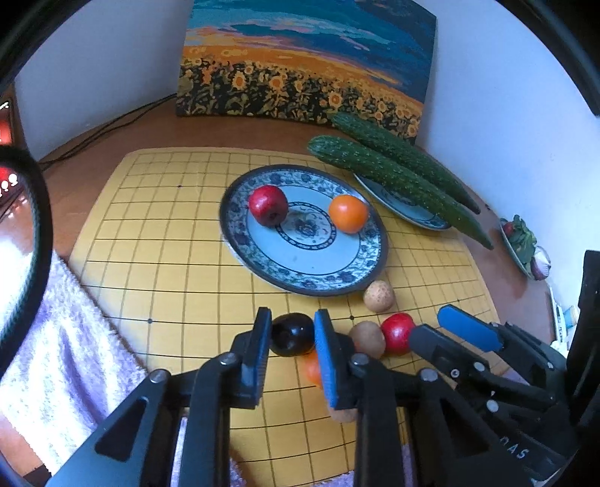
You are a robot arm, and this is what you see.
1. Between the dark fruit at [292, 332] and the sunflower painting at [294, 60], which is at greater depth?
the sunflower painting
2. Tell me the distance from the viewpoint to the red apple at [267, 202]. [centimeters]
about 17.0 cm
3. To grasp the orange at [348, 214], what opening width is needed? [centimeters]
about 3.4 cm
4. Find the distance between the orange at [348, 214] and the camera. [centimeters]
about 18.3 cm
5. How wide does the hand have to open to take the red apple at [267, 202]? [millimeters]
about 30 mm
